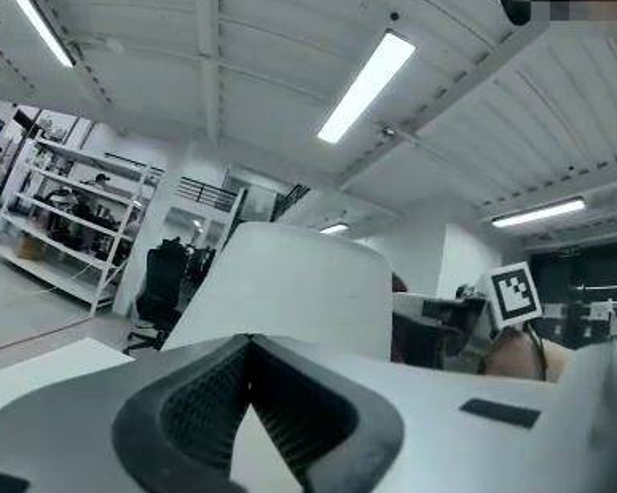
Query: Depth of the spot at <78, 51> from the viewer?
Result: 1.430 m.
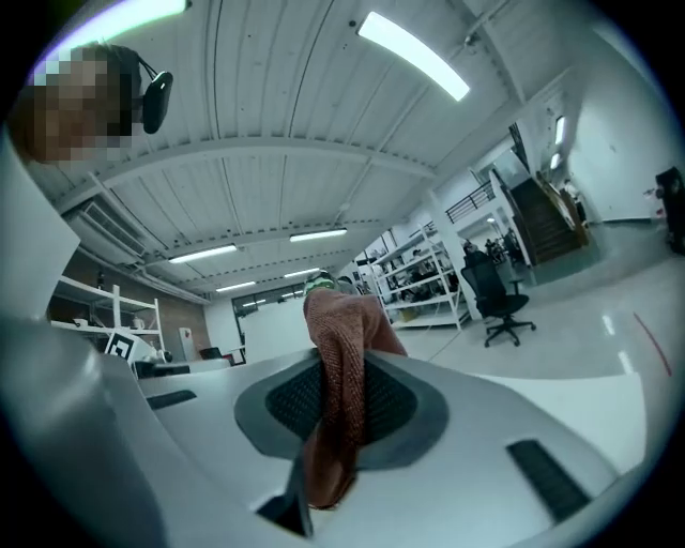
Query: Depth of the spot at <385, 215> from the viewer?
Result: 4.062 m.
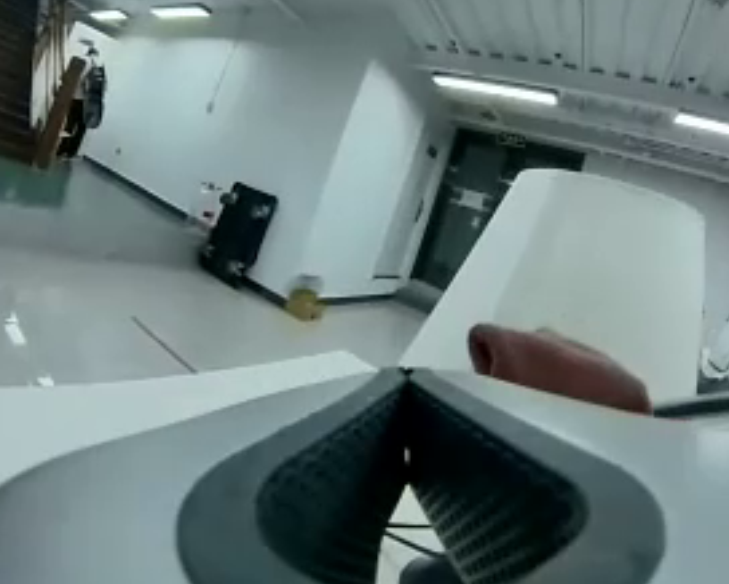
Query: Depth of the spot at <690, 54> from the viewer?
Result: 2.061 m.
